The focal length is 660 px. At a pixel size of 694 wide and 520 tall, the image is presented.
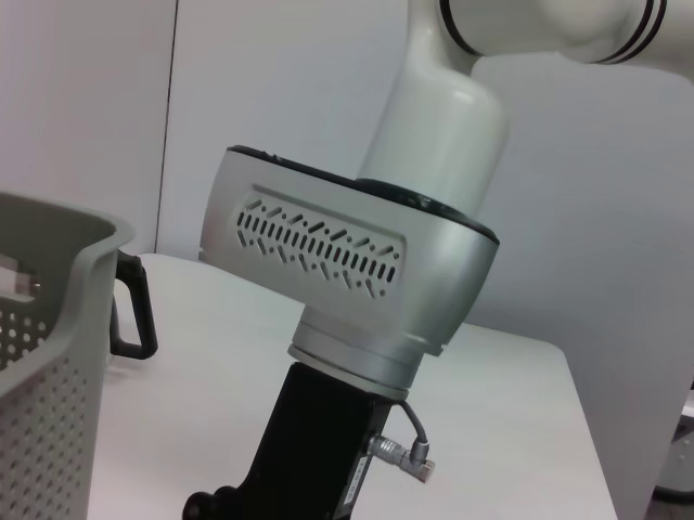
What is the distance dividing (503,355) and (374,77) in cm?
39.2

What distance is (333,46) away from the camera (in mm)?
862

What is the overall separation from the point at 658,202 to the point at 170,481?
27.53 inches

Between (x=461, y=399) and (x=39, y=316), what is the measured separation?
410mm

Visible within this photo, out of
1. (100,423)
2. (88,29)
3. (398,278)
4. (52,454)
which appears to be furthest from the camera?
(88,29)

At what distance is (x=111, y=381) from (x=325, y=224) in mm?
371

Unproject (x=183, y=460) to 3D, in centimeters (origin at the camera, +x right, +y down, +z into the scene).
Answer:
(-11.3, 14.3, 48.2)

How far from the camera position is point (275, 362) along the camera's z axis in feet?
2.17

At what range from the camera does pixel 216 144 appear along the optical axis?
913 mm

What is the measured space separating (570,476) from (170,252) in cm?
62.7

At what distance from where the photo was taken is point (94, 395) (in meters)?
0.35

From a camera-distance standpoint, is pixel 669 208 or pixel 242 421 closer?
pixel 242 421

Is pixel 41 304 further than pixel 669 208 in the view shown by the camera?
No

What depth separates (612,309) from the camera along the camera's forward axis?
0.90 metres

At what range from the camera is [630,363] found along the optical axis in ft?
3.01

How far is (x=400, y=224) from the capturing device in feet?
0.87

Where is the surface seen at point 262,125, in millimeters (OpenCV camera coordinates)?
(-104, -190, 898)

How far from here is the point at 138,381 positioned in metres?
0.58

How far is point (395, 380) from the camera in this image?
284mm

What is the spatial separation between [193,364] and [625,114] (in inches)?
23.96

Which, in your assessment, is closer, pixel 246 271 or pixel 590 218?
pixel 246 271

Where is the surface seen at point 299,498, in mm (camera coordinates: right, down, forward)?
(-18, 105, 297)

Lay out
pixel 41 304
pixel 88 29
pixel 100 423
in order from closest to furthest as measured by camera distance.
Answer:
pixel 41 304 → pixel 100 423 → pixel 88 29
